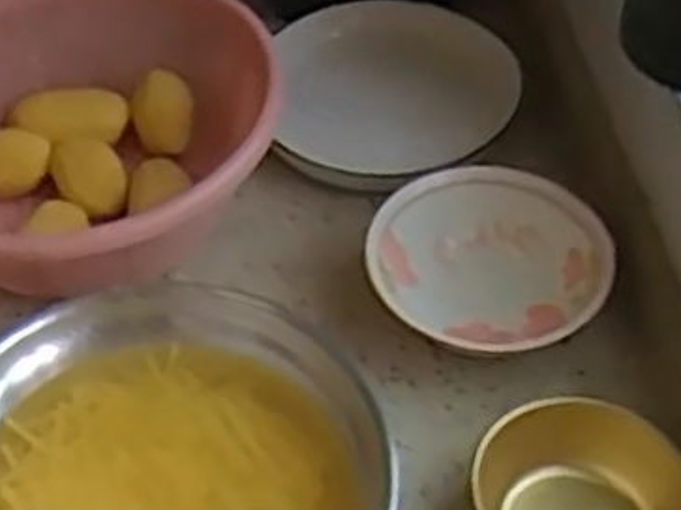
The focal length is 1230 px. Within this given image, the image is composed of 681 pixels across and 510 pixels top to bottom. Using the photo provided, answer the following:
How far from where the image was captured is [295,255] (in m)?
0.88

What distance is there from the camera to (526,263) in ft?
2.74

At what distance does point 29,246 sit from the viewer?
2.371 ft

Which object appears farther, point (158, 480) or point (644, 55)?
point (644, 55)

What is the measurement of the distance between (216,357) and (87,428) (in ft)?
0.29

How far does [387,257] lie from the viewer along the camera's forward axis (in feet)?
2.63

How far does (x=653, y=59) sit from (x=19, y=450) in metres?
0.45

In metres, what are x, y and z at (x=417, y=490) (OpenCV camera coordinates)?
(0.044, 0.139, 0.739)

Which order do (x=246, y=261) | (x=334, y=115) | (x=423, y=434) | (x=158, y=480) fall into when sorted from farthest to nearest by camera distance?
(x=334, y=115) > (x=246, y=261) > (x=423, y=434) > (x=158, y=480)

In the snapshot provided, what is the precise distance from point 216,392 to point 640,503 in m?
0.25

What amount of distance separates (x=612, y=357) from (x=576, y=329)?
0.135ft

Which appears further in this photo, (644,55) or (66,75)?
(66,75)

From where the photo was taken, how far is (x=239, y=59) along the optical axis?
2.906 feet

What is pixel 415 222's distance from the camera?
2.730 ft

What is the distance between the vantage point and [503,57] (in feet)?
3.17

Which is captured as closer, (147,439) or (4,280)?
(147,439)

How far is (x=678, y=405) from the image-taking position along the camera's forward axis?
73.8cm

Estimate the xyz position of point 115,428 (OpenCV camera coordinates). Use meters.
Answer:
(-0.130, 0.101, 0.706)

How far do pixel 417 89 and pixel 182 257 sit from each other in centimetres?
23.7

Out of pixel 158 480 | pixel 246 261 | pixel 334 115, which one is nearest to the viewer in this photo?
pixel 158 480

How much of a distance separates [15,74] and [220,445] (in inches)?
14.53

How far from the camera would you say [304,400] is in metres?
0.72

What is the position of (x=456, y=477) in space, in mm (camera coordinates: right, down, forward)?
(68, 131, 741)
